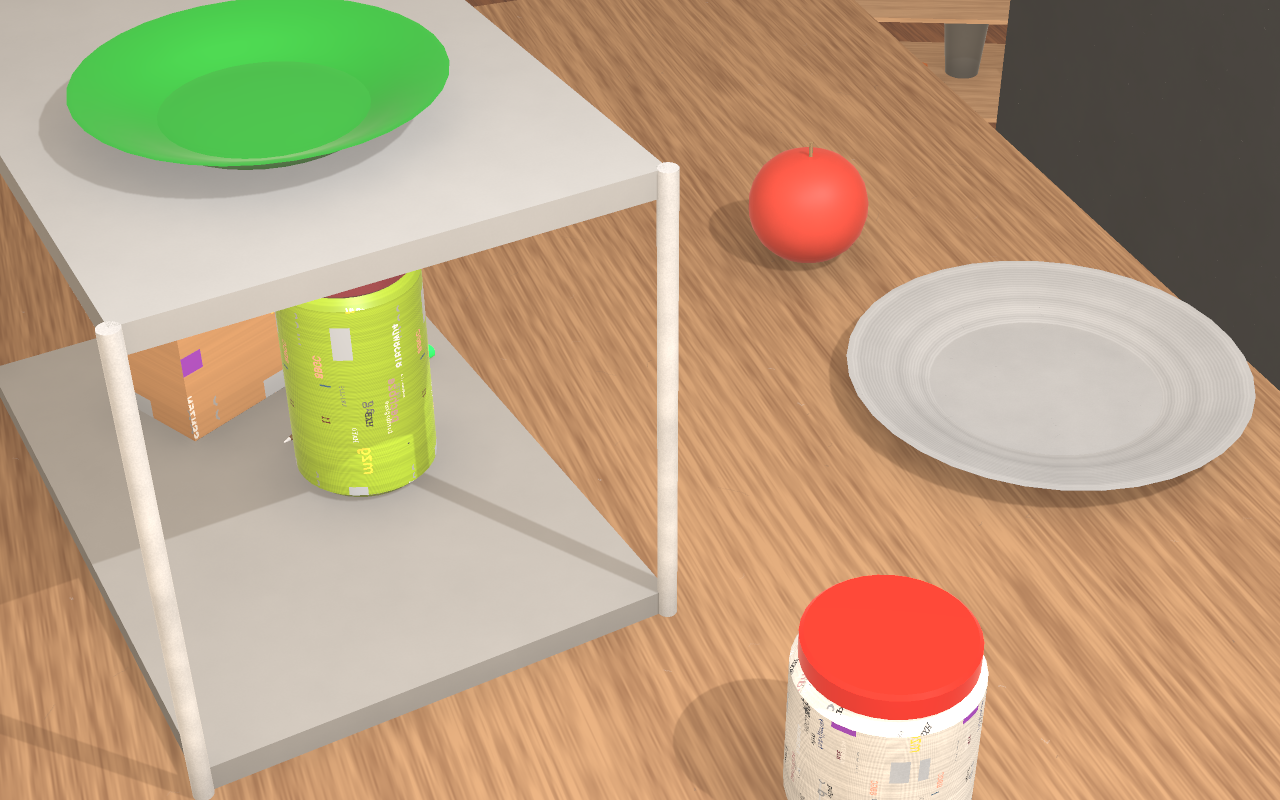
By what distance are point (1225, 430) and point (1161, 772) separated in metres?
0.265

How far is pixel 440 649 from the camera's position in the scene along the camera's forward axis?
95.5cm

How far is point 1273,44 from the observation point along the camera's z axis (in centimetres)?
145.0

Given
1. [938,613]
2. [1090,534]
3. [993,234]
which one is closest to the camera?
[938,613]

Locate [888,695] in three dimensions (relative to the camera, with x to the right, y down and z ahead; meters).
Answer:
(0.106, 0.126, 0.807)

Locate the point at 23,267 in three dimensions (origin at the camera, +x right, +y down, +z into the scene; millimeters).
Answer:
(-417, -90, 1283)

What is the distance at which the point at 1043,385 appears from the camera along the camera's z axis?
115.5 cm

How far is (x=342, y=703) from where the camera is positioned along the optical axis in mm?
925

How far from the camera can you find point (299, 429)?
1.038 m

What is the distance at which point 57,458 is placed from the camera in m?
1.086

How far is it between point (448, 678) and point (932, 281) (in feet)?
1.497

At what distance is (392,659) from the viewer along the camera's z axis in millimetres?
950

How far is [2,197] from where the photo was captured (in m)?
1.360

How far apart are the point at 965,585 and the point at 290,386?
1.241 feet

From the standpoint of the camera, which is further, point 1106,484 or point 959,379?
point 959,379

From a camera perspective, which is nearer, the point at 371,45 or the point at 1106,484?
the point at 371,45

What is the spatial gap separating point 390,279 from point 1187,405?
1.583 feet
